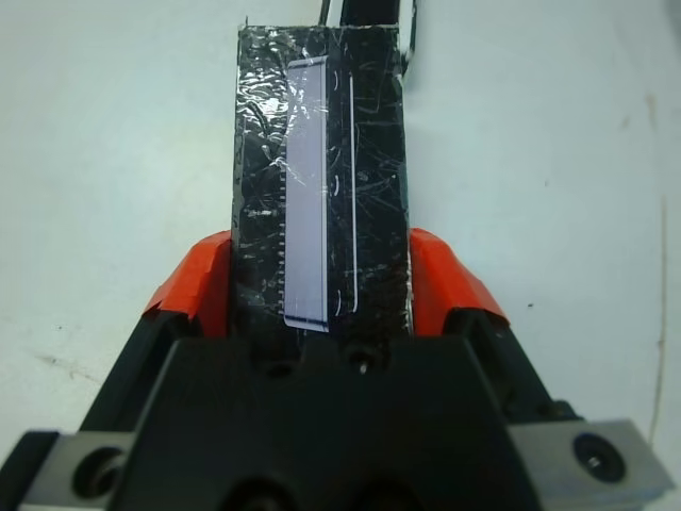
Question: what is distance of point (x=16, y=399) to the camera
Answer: 11.1 cm

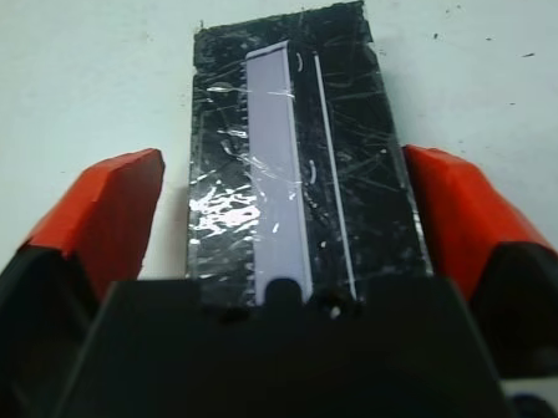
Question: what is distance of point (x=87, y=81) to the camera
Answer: 16.4 cm

